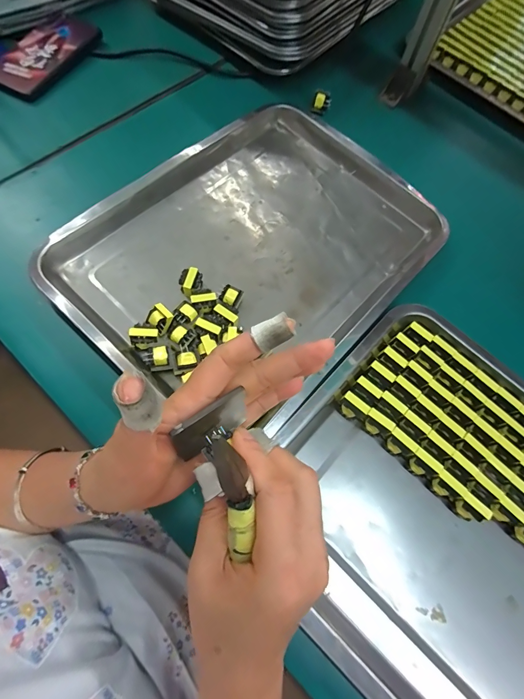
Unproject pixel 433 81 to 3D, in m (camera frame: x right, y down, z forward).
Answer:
(0.259, -0.405, 0.512)

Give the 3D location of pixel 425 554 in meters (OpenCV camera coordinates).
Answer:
(0.133, 0.167, 0.277)

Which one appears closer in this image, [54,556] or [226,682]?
[226,682]

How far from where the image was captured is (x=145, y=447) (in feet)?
0.568

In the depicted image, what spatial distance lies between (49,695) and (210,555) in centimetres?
12.6

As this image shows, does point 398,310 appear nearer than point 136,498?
No

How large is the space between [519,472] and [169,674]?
339 mm

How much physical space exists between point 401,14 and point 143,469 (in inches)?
29.67

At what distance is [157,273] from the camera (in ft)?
1.165

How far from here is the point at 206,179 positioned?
1.318ft

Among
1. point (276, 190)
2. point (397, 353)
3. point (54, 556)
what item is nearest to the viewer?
point (54, 556)

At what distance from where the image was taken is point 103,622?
24.8 cm

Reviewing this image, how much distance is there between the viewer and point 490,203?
508mm

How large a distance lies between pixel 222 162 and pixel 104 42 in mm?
281

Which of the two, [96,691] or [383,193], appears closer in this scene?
[96,691]

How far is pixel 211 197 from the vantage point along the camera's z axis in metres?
0.394

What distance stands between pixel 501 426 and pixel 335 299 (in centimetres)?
19.4

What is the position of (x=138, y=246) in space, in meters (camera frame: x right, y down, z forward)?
(-0.132, -0.110, 0.361)

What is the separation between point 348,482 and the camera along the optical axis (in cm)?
29.3

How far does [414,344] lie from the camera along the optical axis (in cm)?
32.6

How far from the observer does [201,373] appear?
189 millimetres

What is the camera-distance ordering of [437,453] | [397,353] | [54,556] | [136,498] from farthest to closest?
[397,353]
[437,453]
[54,556]
[136,498]

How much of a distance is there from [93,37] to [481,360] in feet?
2.128
